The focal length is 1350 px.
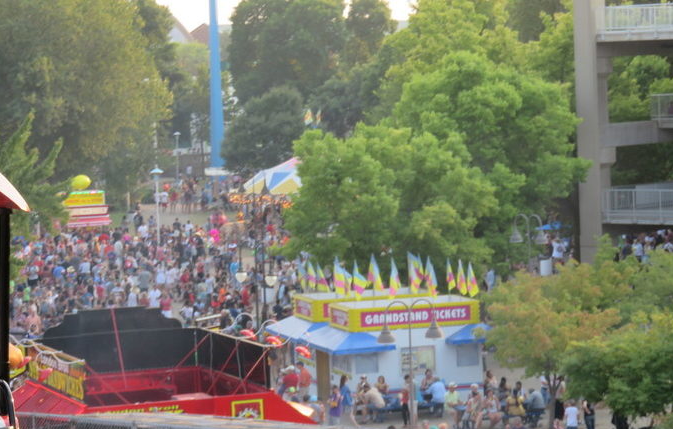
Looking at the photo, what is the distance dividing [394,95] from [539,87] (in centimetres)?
1734

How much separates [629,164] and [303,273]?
20.8m

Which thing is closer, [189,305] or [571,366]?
[571,366]

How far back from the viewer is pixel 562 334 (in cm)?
2849

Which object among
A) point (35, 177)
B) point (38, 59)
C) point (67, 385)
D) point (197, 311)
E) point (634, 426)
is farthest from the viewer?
point (38, 59)

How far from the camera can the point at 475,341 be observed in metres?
31.3

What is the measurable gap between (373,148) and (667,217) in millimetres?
13136

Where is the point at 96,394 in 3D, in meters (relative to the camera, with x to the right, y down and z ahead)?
(-4.11, 3.08, 23.13)

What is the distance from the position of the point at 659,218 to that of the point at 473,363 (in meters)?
20.0

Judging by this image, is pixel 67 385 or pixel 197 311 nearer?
pixel 67 385

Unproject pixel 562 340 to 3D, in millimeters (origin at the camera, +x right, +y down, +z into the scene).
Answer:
(4718, 2631, 28336)

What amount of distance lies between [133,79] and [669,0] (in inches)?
1196

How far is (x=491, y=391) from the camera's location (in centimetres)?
2730

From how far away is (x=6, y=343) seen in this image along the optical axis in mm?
4632

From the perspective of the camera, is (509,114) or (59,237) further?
(59,237)

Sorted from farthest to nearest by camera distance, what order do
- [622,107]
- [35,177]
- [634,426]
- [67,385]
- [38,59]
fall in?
[38,59] → [622,107] → [35,177] → [634,426] → [67,385]

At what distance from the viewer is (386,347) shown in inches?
1193

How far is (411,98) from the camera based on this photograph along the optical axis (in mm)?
46637

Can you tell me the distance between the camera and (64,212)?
117 feet

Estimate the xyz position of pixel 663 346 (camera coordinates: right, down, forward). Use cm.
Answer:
(526, 212, 2184)

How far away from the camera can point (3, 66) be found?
72.2 m

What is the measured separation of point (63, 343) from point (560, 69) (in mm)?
33972

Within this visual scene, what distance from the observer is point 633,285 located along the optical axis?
3449cm
